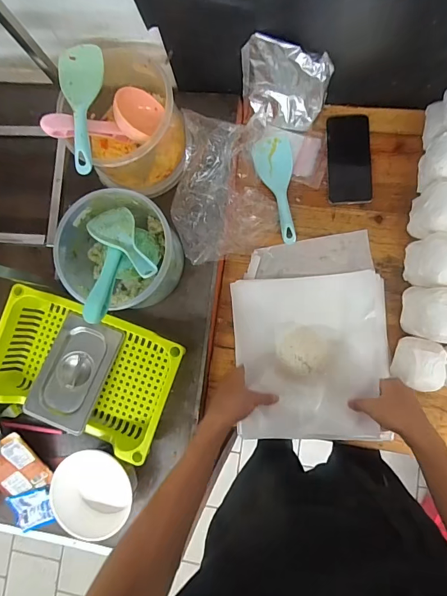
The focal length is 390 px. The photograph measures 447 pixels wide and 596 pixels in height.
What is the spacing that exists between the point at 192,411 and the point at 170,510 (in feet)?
0.621

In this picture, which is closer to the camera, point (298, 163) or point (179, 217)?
point (179, 217)

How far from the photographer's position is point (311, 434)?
0.648 meters

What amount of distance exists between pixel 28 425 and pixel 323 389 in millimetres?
511

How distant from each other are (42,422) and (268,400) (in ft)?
1.222

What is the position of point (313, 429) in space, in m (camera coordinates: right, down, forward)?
(0.151, 0.220, 0.649)

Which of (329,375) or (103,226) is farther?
(329,375)

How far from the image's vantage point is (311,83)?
60.0 cm

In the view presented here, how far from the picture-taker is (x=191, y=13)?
52.7 centimetres

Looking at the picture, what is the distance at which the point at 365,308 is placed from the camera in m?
0.638

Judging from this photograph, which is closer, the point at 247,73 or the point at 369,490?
the point at 369,490

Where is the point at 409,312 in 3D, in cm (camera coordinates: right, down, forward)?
(29.4, 2.3, 61.2)

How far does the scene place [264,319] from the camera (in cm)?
66.7

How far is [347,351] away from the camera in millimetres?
641

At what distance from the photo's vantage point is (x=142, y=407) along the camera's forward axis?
0.641m

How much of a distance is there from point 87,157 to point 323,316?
442 mm

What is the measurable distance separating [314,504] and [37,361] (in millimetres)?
501

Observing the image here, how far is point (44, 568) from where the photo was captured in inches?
57.11

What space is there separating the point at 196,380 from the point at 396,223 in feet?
1.424

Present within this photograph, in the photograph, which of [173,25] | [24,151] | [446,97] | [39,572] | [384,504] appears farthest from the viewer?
[39,572]

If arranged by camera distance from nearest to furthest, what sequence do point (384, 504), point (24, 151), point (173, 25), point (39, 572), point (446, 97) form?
1. point (384, 504)
2. point (173, 25)
3. point (446, 97)
4. point (24, 151)
5. point (39, 572)

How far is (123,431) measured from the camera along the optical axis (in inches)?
24.95

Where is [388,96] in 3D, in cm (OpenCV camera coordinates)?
(27.3, -33.3, 63.9)
